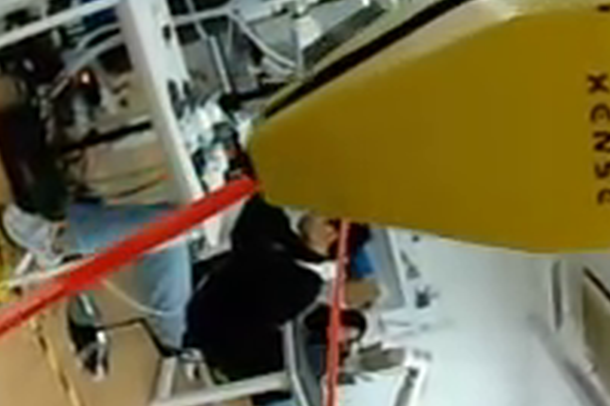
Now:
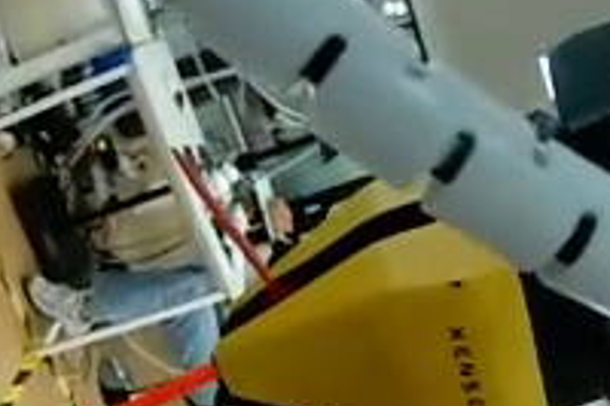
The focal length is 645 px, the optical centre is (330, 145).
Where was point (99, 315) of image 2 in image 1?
[72, 248]
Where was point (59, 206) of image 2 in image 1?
[38, 136]
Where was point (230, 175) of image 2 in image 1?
[213, 114]
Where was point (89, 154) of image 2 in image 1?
[72, 86]
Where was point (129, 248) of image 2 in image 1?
[106, 182]
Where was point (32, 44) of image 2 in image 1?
out of view
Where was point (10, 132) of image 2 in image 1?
out of view
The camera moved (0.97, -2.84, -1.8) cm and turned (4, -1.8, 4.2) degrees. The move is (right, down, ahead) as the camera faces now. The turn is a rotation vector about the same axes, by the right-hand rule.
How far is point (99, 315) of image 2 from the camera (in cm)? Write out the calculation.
In image 1: (72, 248)
Lens distortion: too large to triangulate
Depth by eye ≈ 201.7 cm
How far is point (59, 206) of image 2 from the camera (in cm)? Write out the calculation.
In image 1: (38, 136)
Lens distortion: too large to triangulate
Depth by eye ≈ 237.0 cm
